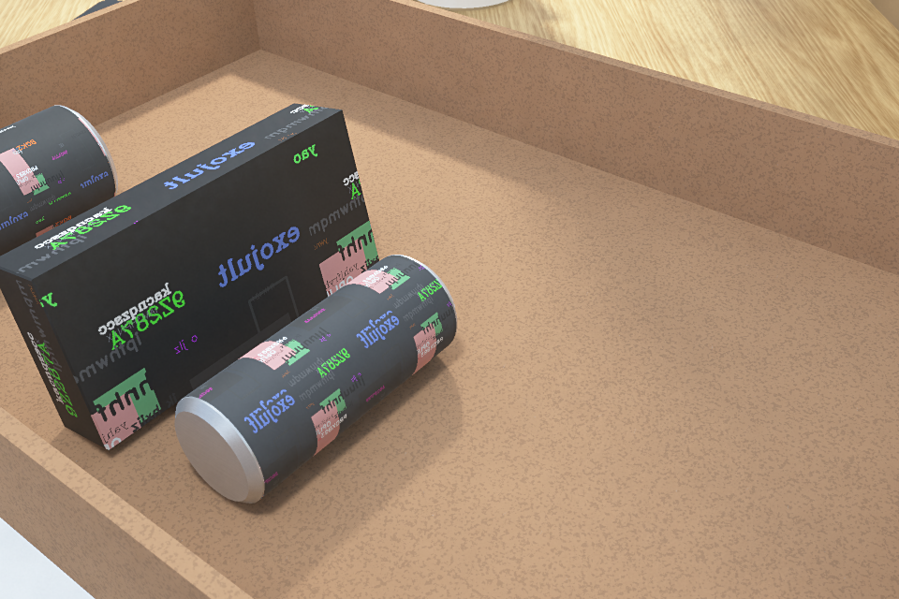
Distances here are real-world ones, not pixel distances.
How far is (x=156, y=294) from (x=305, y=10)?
361mm

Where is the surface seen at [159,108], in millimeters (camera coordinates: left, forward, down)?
(207, 737, -137)

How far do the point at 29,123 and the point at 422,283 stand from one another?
26.3 cm

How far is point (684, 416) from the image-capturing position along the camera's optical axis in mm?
475

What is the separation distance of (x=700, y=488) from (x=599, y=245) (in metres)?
0.18

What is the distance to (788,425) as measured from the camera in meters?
0.47

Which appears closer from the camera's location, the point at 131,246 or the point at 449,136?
the point at 131,246

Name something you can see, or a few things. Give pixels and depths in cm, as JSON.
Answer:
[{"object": "can", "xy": [315, 378], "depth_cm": 43.4}]

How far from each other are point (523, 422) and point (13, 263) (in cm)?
23.1

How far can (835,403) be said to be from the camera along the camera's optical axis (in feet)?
1.57

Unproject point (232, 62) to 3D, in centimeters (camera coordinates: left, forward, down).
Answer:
(16.7, 79.5, -18.2)

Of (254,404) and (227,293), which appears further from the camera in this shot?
(227,293)

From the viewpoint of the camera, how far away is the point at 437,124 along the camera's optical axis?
70.6cm

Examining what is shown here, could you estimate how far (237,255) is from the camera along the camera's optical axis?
492mm

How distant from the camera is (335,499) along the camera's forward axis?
442 mm

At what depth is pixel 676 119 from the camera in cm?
59.5

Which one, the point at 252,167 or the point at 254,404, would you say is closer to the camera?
the point at 254,404

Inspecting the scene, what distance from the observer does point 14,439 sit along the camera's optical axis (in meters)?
0.38
